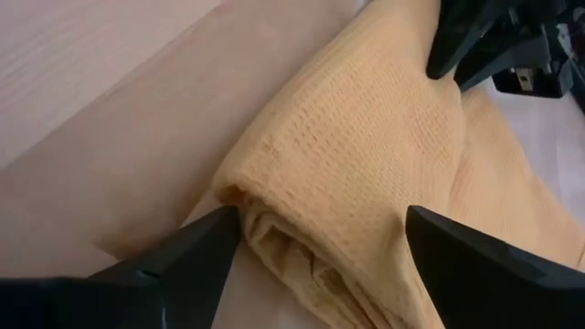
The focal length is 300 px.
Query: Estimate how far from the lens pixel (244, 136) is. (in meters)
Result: 0.105 m
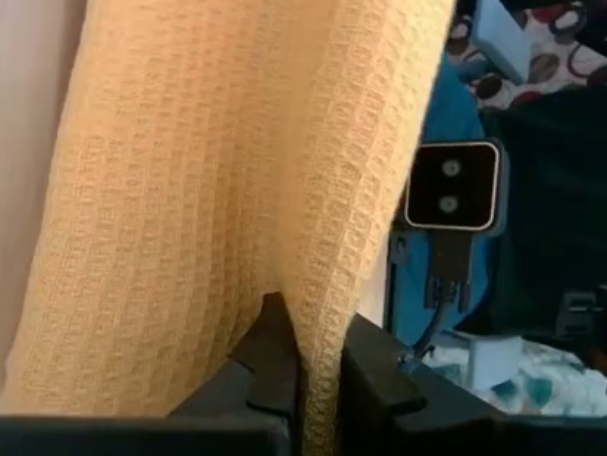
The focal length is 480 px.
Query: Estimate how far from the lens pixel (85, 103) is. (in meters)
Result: 0.107 m
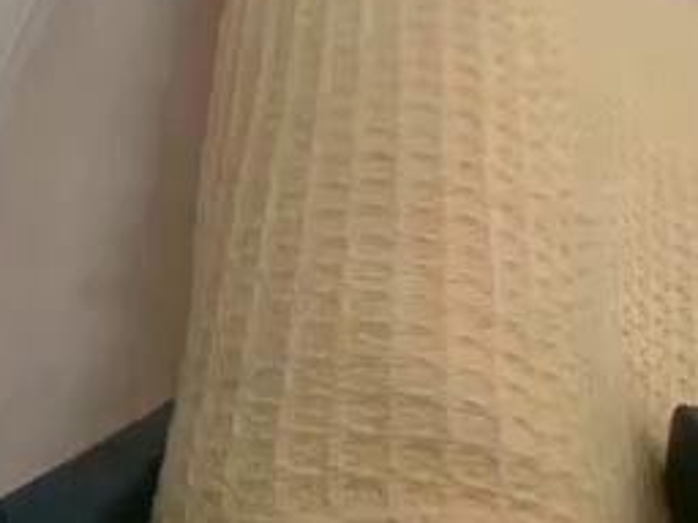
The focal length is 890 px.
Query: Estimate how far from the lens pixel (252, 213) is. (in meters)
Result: 0.104 m
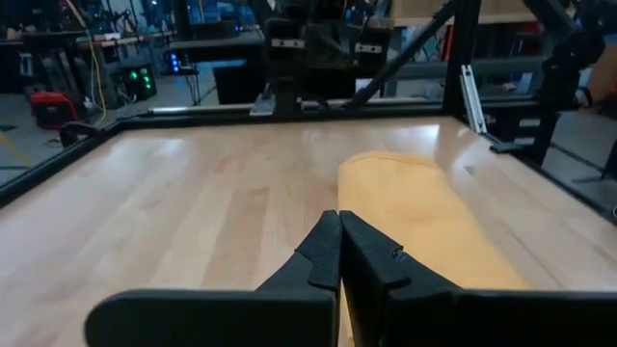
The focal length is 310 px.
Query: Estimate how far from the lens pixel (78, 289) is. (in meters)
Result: 0.297 m
